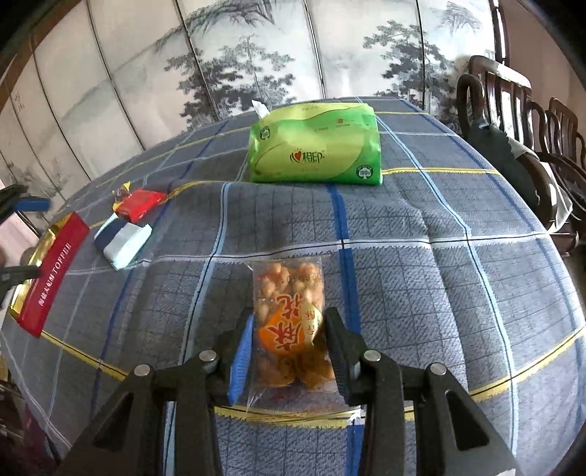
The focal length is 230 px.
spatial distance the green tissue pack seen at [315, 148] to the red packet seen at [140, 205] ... 23.5 cm.
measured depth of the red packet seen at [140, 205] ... 25.1 cm.
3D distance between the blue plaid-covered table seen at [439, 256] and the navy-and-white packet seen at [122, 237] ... 30.9 cm.
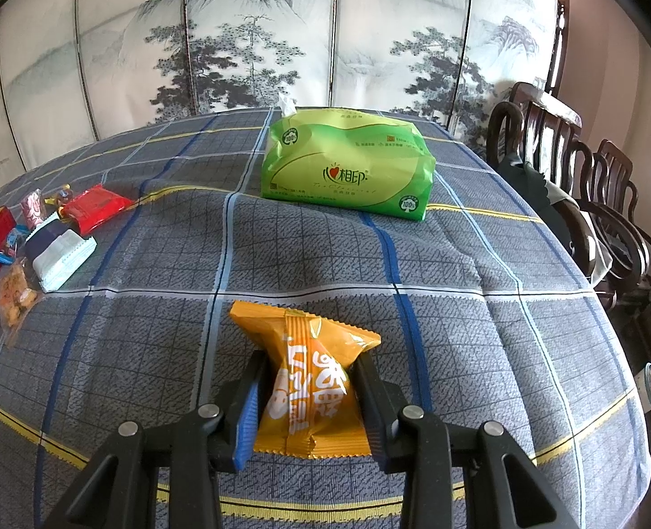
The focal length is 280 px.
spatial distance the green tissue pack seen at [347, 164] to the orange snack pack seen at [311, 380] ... 15.1 cm.
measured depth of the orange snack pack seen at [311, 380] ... 8.9 cm.
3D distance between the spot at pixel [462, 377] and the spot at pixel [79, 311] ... 23.9 cm.
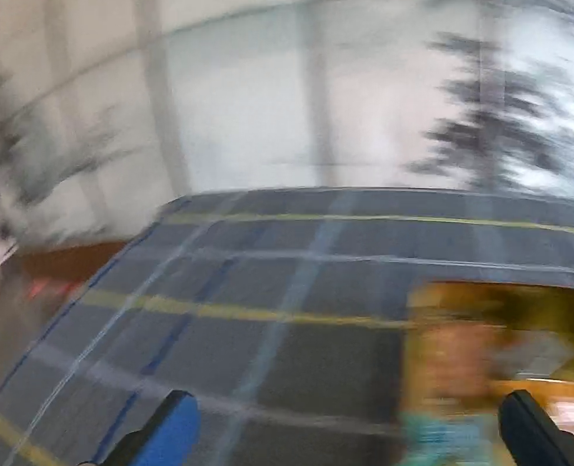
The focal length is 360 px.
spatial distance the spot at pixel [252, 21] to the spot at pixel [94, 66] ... 62.9 cm.
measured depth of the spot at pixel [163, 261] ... 49.1 cm.
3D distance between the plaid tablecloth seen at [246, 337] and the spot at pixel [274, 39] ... 92.3 cm.
